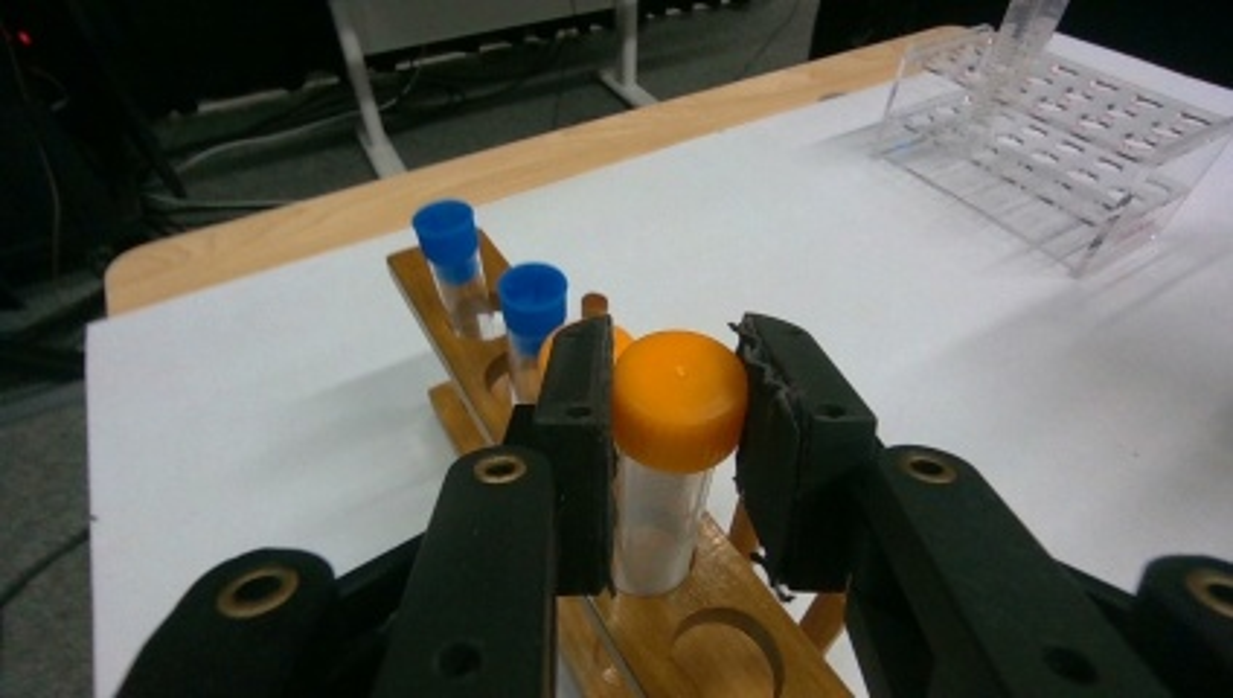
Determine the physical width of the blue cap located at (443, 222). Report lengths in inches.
0.6 in
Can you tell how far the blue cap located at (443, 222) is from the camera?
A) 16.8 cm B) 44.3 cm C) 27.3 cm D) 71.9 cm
A
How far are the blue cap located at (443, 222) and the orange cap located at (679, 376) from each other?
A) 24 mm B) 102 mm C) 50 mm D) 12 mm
B
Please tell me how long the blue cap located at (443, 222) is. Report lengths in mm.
22 mm
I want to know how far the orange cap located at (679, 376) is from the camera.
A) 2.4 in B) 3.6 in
B
